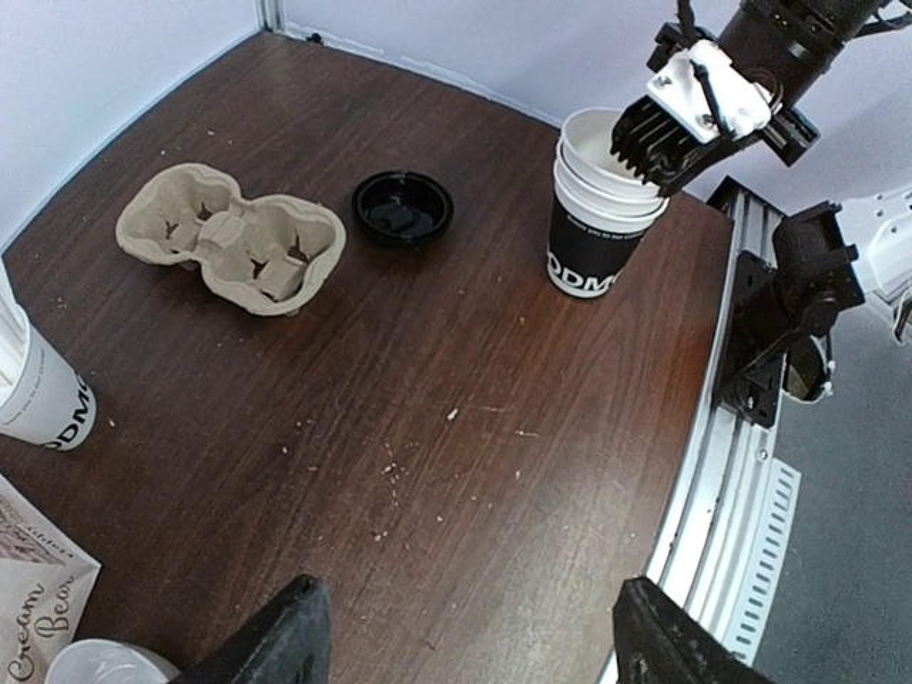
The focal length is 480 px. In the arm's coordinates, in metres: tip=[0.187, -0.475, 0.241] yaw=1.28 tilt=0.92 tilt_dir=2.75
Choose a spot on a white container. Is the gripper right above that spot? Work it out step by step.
White container: pixel (584, 131)
Where the gripper would land: (426, 592)
Offset right in the picture ≈ 0.093 m
Offset up in the picture ≈ 0.300 m
Picture right, in the arm's axes = (cos(yaw), sin(yaw)) = (cos(1.28), sin(1.28)) = (0.287, 0.958)
Picture up, in the arm's axes = (-sin(yaw), cos(yaw)) = (-0.958, 0.287)
Move = offset right × picture right + offset up × picture up = 0.093 × (0.287, 0.958) + 0.300 × (-0.958, 0.287) = (-0.261, 0.175) m
Goal = tip + move = (0.187, -0.475) + (-0.261, 0.175) = (-0.074, -0.300) m
Distance to move = √((-0.261)² + 0.175²) = 0.314 m
Lined up (within 0.02 m)? 0.314 ≥ 0.02, so no
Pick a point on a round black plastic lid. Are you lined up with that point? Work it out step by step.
Round black plastic lid: pixel (401, 207)
Where the gripper would land: (426, 592)
Offset right in the picture ≈ -0.040 m
Offset up in the picture ≈ 0.317 m
Picture right, in the arm's axes = (cos(yaw), sin(yaw)) = (cos(1.28), sin(1.28)) = (0.287, 0.958)
Picture up, in the arm's axes = (-sin(yaw), cos(yaw)) = (-0.958, 0.287)
Move = offset right × picture right + offset up × picture up = -0.040 × (0.287, 0.958) + 0.317 × (-0.958, 0.287) = (-0.315, 0.053) m
Goal = tip + move = (0.187, -0.475) + (-0.315, 0.053) = (-0.128, -0.422) m
Distance to move = √((-0.315)² + 0.053²) = 0.319 m
Lined up (within 0.02 m)? 0.319 ≥ 0.02, so no
